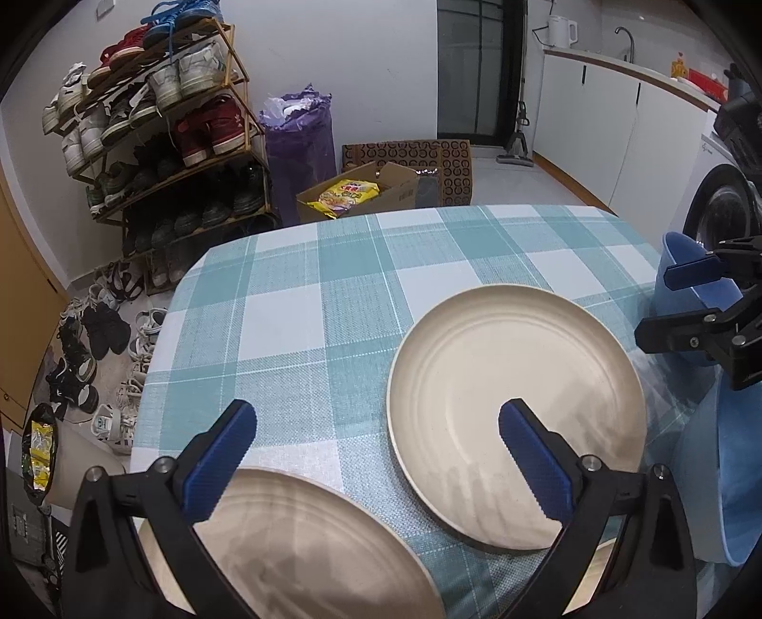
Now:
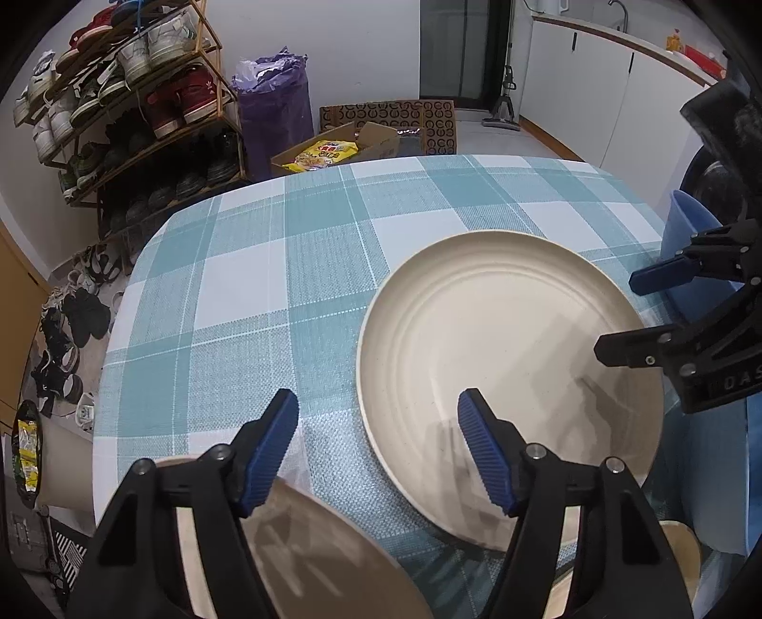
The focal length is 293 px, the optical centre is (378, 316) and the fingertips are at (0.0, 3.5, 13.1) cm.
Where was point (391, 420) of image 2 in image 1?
[414, 442]
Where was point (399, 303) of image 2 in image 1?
[422, 345]
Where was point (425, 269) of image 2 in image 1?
[445, 317]
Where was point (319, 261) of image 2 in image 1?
[351, 307]
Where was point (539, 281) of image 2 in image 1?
[541, 328]
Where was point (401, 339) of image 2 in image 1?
[422, 376]
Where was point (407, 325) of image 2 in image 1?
[428, 365]
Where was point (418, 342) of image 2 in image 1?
[437, 379]
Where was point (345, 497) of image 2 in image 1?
[372, 503]
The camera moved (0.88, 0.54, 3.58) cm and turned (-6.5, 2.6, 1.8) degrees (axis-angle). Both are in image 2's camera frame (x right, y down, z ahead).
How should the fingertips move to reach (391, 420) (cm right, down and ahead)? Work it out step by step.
Match in image 1: (414, 442)
Lens distortion: too large to triangulate
Depth: about 13.5 cm
Right of the camera: about 0.6 cm
Down from the camera: about 5.0 cm
Offset = (right, down, depth) - fingertips = (0.6, 5.0, 13.5) - (0.0, 3.5, 13.1) = (0.6, 1.5, 0.4) cm
Between the fingers? maybe
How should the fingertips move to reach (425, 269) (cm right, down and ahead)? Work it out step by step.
Match in image 1: (445, 317)
Lens distortion: too large to triangulate
Depth: about 17.9 cm
Right of the camera = (x - centre x) * depth / focal length = (425 - 378) * 17.9 / 293 = 2.9 cm
Down from the camera = (y - centre y) * depth / focal length = (269 - 316) * 17.9 / 293 = -2.9 cm
Offset = (right, down, depth) - fingertips = (2.9, -2.9, 17.9) - (0.0, 3.5, 13.1) = (2.9, -6.4, 4.8) cm
Between the fingers? no
